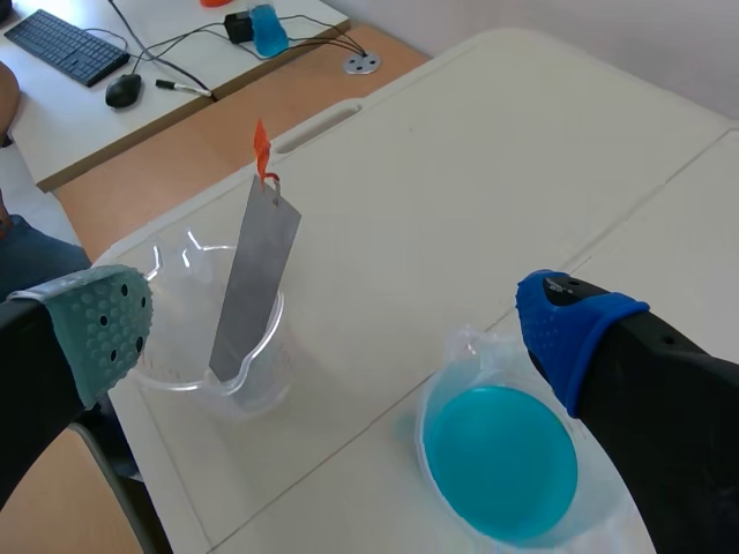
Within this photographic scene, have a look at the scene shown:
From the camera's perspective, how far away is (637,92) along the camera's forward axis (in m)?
0.427

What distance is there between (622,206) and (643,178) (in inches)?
1.47

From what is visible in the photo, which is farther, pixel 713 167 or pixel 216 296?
pixel 713 167

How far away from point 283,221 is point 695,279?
0.288 m

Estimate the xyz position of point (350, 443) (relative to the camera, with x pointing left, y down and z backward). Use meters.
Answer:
(0.017, 0.107, -0.284)

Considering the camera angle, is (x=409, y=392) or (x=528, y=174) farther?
(x=528, y=174)

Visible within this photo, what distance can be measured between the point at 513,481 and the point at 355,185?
26.5 centimetres

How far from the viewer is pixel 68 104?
89.6 centimetres

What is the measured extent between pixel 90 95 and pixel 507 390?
1018 mm

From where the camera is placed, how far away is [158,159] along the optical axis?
791 millimetres

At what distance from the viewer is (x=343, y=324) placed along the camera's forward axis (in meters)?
0.330

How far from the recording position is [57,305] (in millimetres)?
82

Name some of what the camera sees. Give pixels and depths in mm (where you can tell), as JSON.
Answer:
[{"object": "plate", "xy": [256, 284], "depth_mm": 259}, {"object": "clear beaker", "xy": [209, 334]}, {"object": "keyboard", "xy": [69, 46], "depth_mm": 993}, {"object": "blue solution", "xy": [499, 461], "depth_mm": 258}]

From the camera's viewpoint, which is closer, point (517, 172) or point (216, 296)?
point (216, 296)

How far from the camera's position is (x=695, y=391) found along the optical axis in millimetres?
65

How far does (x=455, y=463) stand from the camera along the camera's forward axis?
259mm

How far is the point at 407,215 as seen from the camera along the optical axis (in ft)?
1.242

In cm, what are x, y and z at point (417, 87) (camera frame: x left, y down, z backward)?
(-4.2, -19.4, -46.6)
